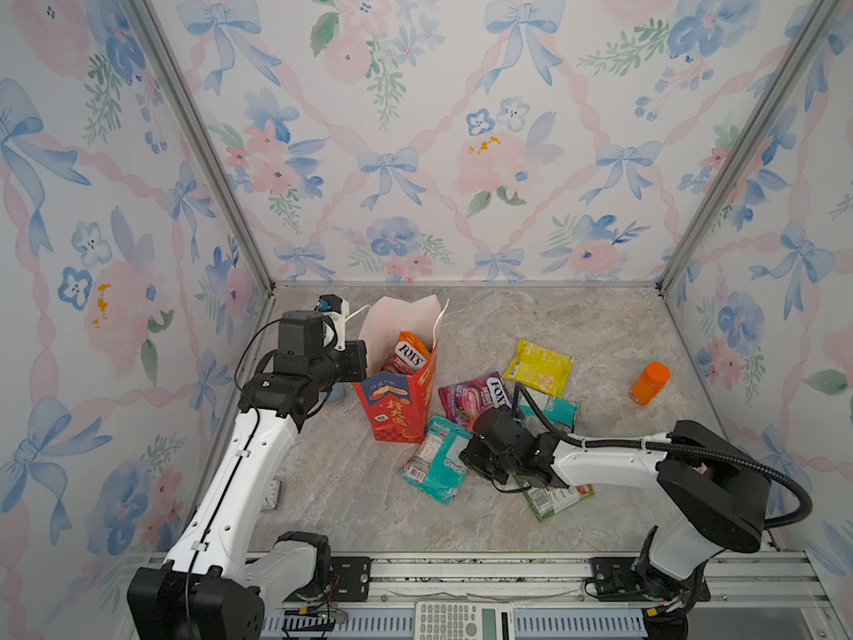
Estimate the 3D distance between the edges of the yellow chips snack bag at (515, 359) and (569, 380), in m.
0.14
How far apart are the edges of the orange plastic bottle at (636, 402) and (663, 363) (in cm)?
11.0
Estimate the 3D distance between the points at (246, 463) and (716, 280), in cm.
111.4
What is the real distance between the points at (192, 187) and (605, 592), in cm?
115.8
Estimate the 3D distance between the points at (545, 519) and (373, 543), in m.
0.34
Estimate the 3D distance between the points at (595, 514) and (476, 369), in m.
0.41
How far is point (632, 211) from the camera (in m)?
1.08
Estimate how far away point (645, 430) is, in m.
0.95
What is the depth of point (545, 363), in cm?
102.2
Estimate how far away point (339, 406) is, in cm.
97.8
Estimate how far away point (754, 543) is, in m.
0.44
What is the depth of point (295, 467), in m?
0.89
